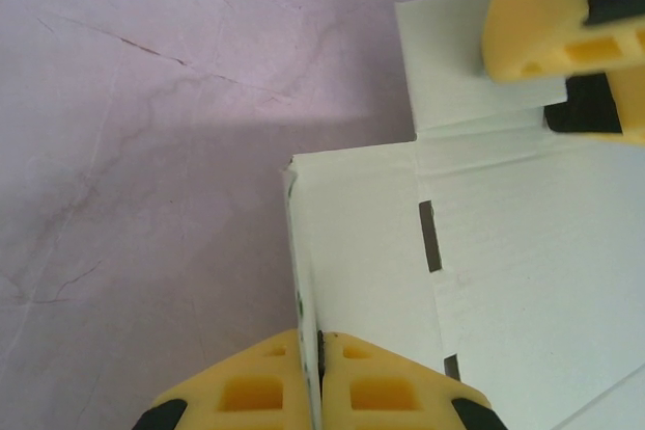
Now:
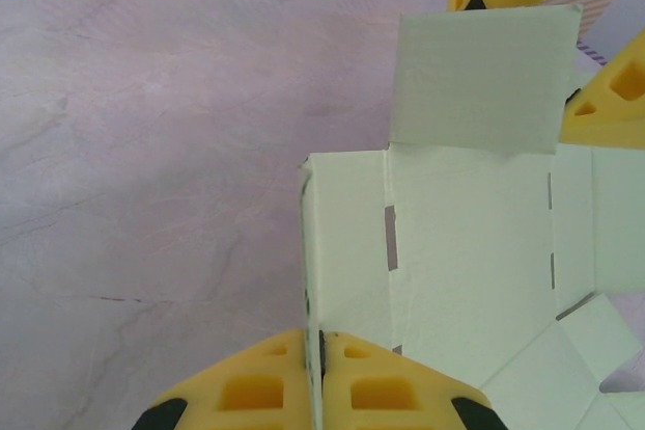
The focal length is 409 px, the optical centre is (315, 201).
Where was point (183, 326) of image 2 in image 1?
[245, 121]
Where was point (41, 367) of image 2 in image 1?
[13, 118]
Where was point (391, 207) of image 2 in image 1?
moved
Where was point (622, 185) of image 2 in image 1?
out of view
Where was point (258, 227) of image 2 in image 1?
[365, 15]
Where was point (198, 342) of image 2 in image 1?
[266, 151]
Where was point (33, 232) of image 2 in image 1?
out of view
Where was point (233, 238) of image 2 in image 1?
[329, 17]
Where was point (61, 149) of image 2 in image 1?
out of view
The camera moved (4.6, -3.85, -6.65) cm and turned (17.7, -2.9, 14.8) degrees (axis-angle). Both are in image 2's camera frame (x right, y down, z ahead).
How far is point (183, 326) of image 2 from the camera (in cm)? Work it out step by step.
Match in image 1: (245, 121)
Lens distortion: small
Corrected for the turn = (245, 121) rotated by (-17.7, 2.9, -14.8) degrees = (265, 265)
Parallax in x = 265 - 183 = 82 px
Pixels from centre = 265 - 315 = -50 px
Depth = (focal length · move right - pixels from centre · move ahead) / parallax = (409 · 4.6 - (-50) · (-6.65)) / 82 = (1881.4 - 332.5) / 82 = 1548.9 / 82 = 18.9 cm
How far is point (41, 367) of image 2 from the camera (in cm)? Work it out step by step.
Match in image 1: (13, 118)
Lens distortion: small
Corrected for the turn = (13, 118) rotated by (-17.7, 2.9, -14.8) degrees = (45, 321)
Parallax in y = 321 - 367 = -46 px
Pixels from centre = 321 - 201 = 120 px
Depth = (focal length · move down - pixels from centre · move ahead) / parallax = (409 · (-3.85) - 120 · (-6.65)) / (-46) = (-1574.65 - (-798)) / (-46) = -776.65 / (-46) = 16.9 cm
